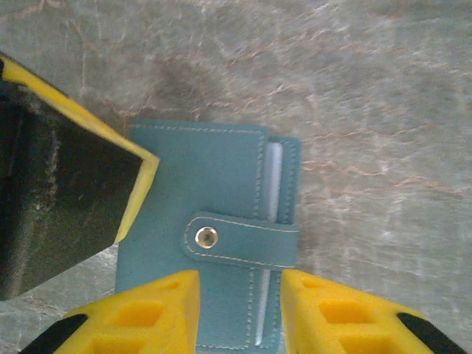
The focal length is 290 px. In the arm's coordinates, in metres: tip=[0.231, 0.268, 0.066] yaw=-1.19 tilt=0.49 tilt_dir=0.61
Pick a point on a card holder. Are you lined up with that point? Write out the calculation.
Card holder: pixel (210, 219)
Where the gripper would land: (249, 253)
Offset right in the picture ≈ -0.018 m
Offset up in the picture ≈ 0.016 m
Picture right, in the arm's axes = (cos(yaw), sin(yaw)) = (cos(-1.19), sin(-1.19)) = (0.372, -0.928)
Picture up, in the arm's axes = (-sin(yaw), cos(yaw)) = (0.928, 0.372)
Move = offset right · picture right + offset up · picture up = -0.018 · (0.372, -0.928) + 0.016 · (0.928, 0.372) = (0.008, 0.023) m
Target = tip + move = (0.231, 0.268) + (0.008, 0.023) = (0.239, 0.291) m
Length of the move = √(0.008² + 0.023²) = 0.024 m
Lined up (within 0.02 m)? 0.024 ≥ 0.02, so no
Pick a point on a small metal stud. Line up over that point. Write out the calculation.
Small metal stud: pixel (207, 235)
Where the gripper would land: (249, 253)
Offset right in the picture ≈ -0.019 m
Offset up in the picture ≈ 0.008 m
Picture right, in the arm's axes = (cos(yaw), sin(yaw)) = (cos(-1.19), sin(-1.19)) = (0.372, -0.928)
Picture up, in the arm's axes = (-sin(yaw), cos(yaw)) = (0.928, 0.372)
Move = offset right · picture right + offset up · picture up = -0.019 · (0.372, -0.928) + 0.008 · (0.928, 0.372) = (0.000, 0.021) m
Target = tip + move = (0.231, 0.268) + (0.000, 0.021) = (0.231, 0.289) m
Length of the move = √(0.000² + 0.021²) = 0.021 m
Lined up before moving (within 0.02 m)? 0.021 ≥ 0.02, so no
